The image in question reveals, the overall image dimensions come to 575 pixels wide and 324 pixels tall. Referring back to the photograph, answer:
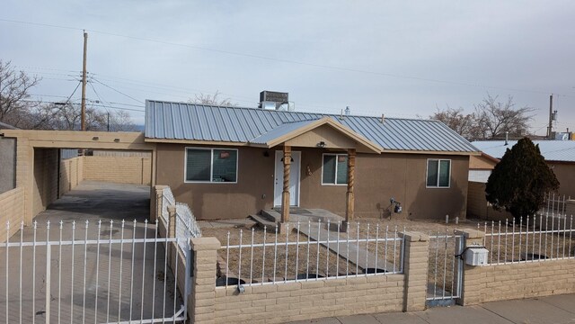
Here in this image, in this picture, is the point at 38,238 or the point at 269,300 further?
the point at 38,238

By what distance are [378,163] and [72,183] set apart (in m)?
17.8

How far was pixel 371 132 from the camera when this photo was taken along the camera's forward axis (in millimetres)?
18391

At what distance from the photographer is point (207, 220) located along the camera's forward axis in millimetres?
15289

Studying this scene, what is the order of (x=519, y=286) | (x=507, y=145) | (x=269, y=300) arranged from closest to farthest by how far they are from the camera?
(x=269, y=300) < (x=519, y=286) < (x=507, y=145)

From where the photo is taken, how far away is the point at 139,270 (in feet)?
28.4

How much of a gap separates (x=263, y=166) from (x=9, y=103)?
25.0 meters

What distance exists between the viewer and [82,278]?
798 centimetres

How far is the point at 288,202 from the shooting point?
44.9 ft

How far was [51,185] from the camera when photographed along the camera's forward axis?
18.9 metres

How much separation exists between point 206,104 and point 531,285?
1303 centimetres

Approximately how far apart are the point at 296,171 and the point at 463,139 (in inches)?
294

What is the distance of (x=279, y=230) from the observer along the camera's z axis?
13.5m

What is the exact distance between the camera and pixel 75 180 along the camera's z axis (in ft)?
91.8

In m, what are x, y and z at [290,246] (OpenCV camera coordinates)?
(0.07, 1.99, 11.18)

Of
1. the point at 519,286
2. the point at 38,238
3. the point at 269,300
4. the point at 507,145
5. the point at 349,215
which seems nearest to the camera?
the point at 269,300

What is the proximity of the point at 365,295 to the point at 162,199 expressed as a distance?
21.2 feet

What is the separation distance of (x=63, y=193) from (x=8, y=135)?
30.6 ft

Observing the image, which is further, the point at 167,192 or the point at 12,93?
the point at 12,93

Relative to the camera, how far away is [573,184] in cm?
2164

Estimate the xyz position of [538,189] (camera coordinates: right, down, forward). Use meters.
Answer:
(8.63, 0.94, 16.20)

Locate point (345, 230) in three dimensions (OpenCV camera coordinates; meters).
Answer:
(1.72, 2.05, 14.03)
